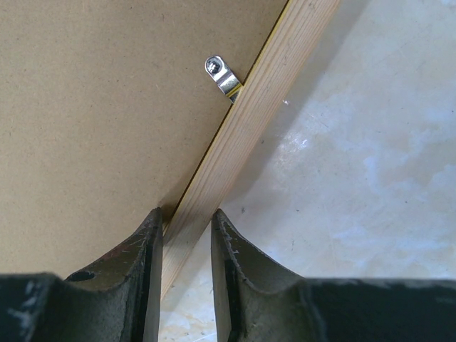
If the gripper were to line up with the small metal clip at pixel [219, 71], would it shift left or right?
Right
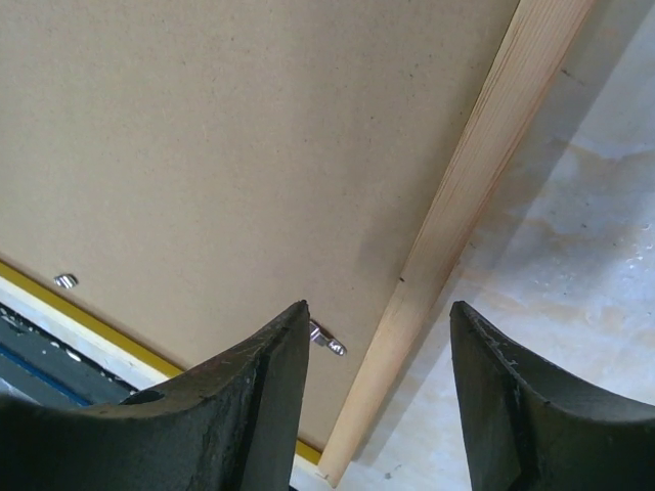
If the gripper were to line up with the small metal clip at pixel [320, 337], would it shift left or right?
Left
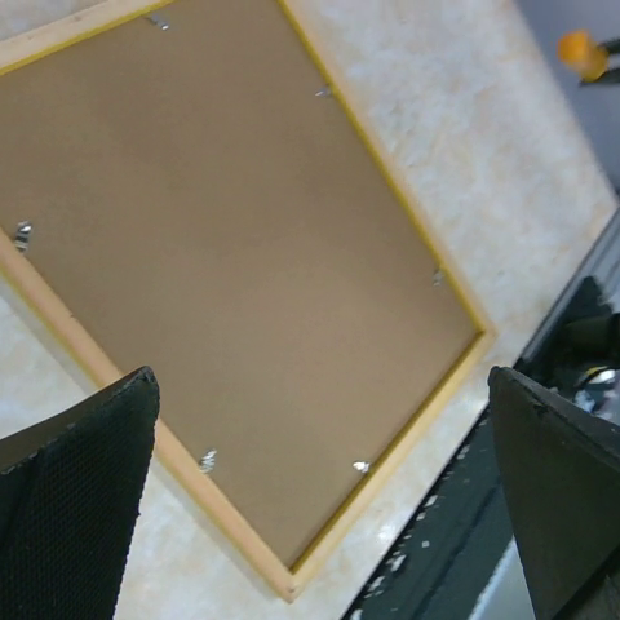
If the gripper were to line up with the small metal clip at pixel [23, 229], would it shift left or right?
Left
